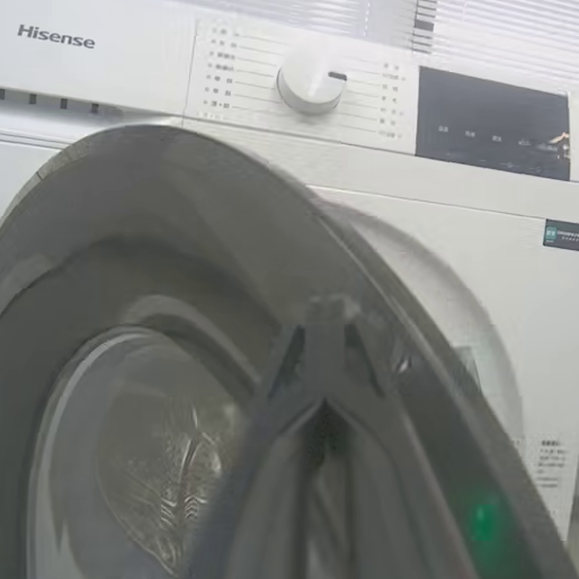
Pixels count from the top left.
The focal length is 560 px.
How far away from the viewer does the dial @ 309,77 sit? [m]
around 0.43 metres

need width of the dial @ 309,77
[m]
around 0.05 metres

